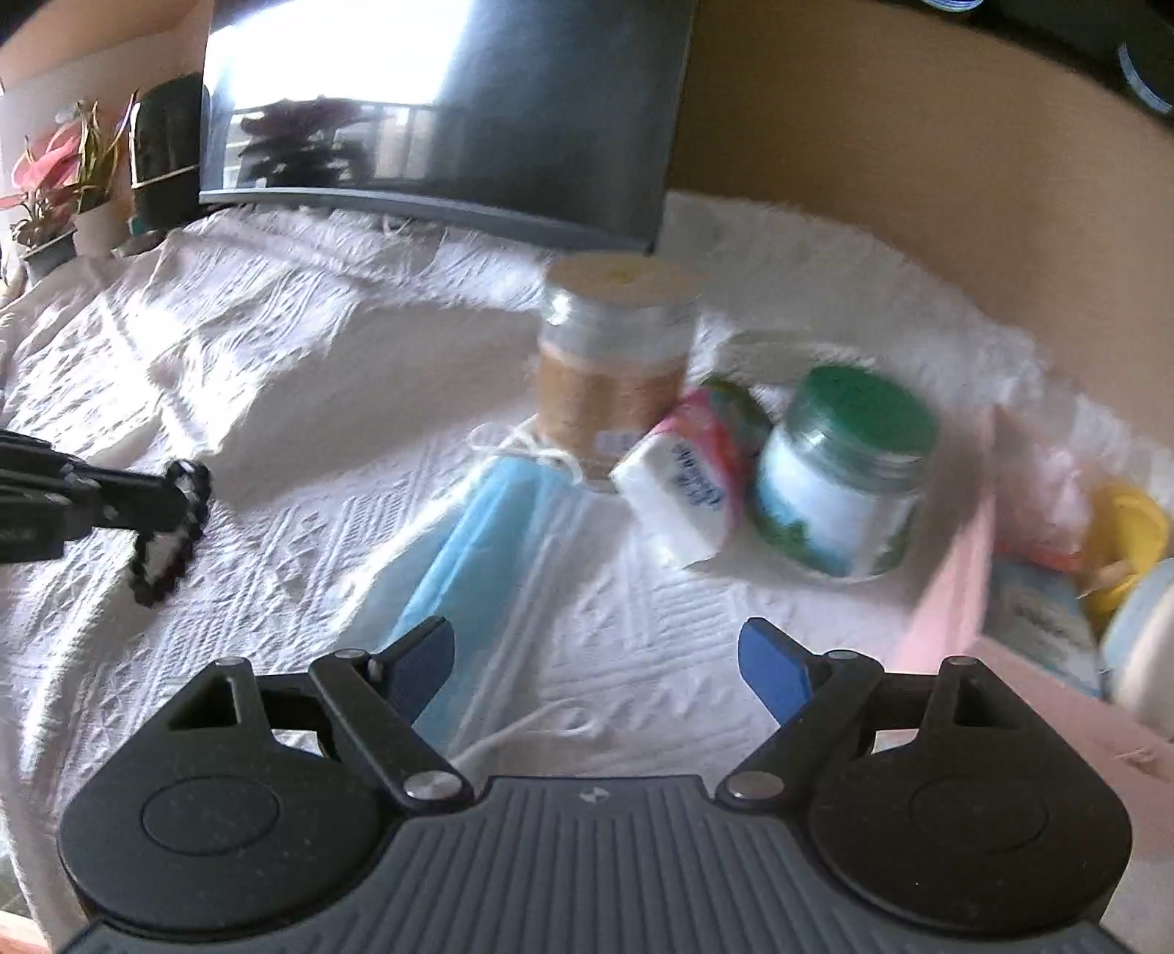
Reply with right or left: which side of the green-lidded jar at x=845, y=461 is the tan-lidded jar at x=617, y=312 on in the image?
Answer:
left
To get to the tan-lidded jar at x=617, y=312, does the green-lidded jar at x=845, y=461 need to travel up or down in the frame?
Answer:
up
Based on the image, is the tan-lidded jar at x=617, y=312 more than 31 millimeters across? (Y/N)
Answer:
Y.
